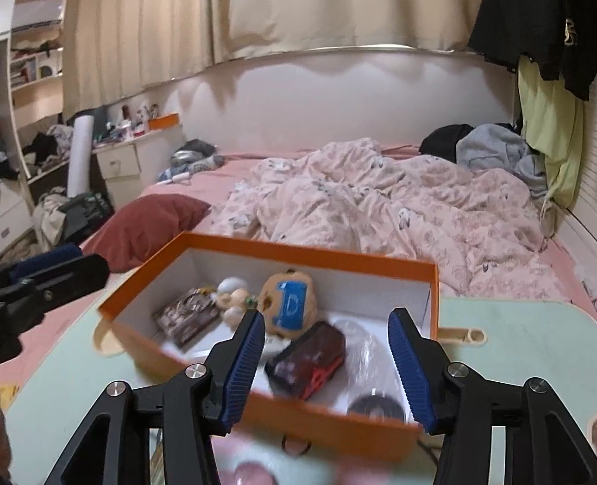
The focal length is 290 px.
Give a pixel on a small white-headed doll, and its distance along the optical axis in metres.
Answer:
[232, 293], 0.244 metres

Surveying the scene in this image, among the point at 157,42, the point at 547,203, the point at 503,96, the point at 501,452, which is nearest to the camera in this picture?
the point at 501,452

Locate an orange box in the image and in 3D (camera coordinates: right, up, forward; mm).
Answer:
[327, 427], at (12, -93, 121)

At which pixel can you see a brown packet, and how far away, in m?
[190, 316], 0.239 m

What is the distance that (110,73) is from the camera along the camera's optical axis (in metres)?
1.373

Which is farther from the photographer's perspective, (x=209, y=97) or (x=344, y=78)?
(x=209, y=97)

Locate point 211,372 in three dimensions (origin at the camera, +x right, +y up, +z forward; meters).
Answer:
(-0.027, -0.039, 0.076)

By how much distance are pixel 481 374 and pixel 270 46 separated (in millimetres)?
1534

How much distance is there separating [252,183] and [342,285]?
0.907m

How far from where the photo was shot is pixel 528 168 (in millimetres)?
773

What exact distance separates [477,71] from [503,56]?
0.965 feet

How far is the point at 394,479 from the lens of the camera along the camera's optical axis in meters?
0.120

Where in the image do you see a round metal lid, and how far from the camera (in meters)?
[375,408], 0.142 meters

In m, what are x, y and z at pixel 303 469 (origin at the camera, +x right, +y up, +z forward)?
(-0.001, -0.141, 0.136)

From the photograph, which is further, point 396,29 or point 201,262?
point 396,29

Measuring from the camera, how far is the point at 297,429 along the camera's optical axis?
0.456ft

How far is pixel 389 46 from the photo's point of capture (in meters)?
1.019

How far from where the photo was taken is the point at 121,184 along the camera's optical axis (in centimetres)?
140.7

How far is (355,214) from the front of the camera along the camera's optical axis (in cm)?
68.6

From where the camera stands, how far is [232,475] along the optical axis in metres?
0.125

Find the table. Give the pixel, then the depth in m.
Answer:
[535,344], 0.174 m

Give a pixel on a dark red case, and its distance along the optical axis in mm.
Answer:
[311, 355], 171 mm

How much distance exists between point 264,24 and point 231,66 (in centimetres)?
29.9
